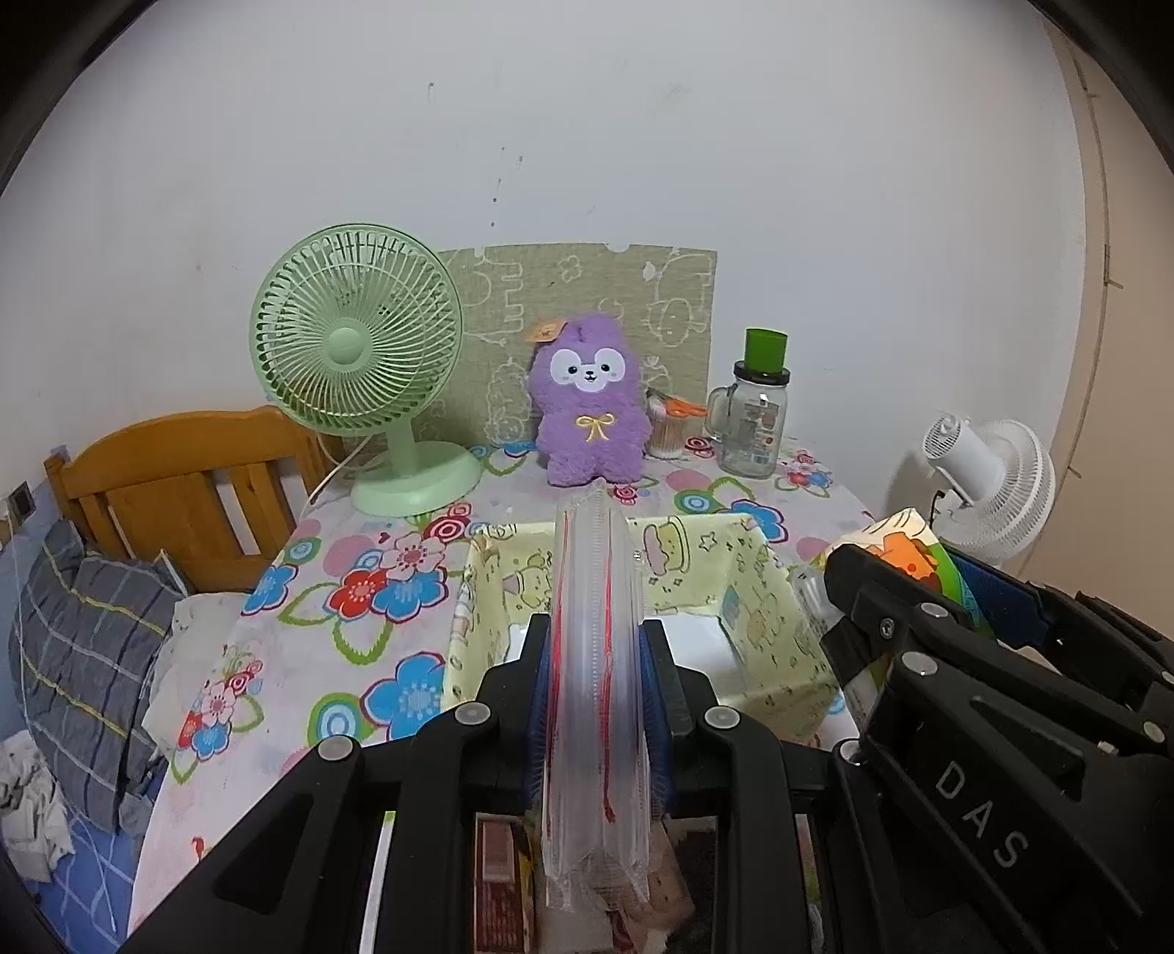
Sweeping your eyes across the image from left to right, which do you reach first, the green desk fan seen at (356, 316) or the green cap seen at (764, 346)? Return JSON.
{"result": "the green desk fan"}
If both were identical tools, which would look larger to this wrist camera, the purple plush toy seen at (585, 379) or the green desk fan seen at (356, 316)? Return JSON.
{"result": "the green desk fan"}
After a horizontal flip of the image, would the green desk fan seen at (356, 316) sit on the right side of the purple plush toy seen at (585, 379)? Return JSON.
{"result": "yes"}
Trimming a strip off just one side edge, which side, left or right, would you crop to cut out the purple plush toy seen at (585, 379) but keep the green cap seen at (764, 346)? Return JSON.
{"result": "left"}
